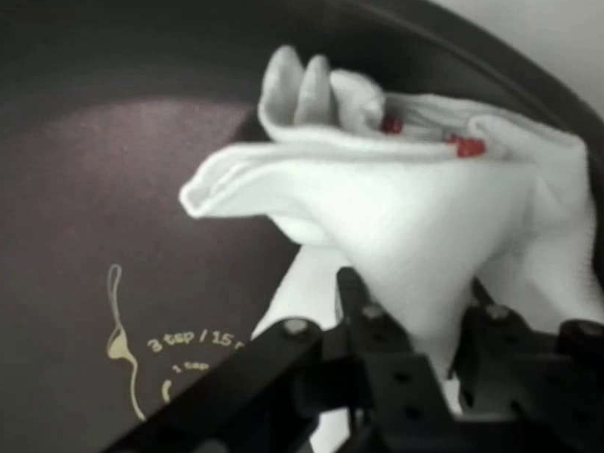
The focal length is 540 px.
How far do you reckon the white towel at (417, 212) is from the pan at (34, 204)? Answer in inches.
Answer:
Around 5.2 in
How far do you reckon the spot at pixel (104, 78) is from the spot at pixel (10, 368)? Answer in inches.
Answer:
Around 5.0 in
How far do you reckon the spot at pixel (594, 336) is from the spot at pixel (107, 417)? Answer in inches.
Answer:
Around 7.4 in
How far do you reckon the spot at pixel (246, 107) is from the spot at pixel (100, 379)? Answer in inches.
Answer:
Around 5.0 in
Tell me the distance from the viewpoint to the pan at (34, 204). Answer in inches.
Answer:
Around 7.4 in
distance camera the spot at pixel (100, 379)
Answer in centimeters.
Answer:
Around 21.8 cm
